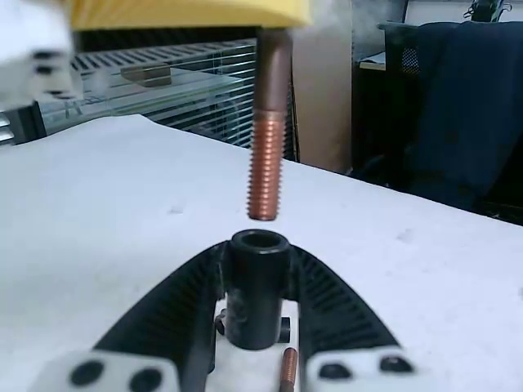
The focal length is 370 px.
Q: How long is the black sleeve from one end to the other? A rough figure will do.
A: 4 cm
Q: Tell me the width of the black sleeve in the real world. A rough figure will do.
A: 2 cm
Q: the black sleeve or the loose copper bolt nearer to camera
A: the black sleeve
